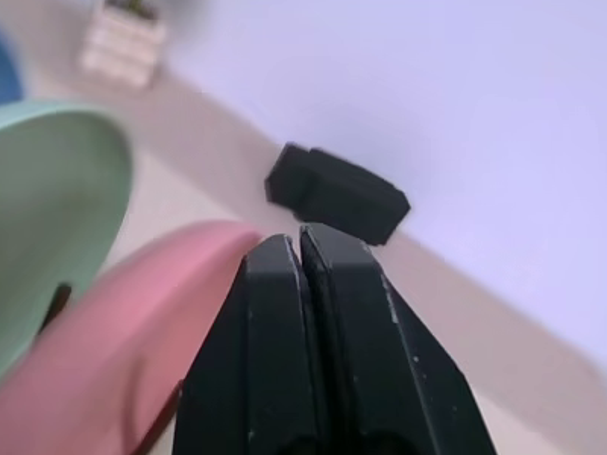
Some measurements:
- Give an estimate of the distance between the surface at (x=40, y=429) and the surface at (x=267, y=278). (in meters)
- About 0.09 meters.
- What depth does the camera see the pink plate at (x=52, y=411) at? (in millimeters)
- The pink plate at (x=52, y=411) sits about 135 millimeters away.
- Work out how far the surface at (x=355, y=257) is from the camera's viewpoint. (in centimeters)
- That's 8 centimeters.
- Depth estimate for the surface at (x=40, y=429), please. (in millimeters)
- I'd say 134 millimeters.
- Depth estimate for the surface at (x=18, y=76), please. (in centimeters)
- Close to 28 centimeters.
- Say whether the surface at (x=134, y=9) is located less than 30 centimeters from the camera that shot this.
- no
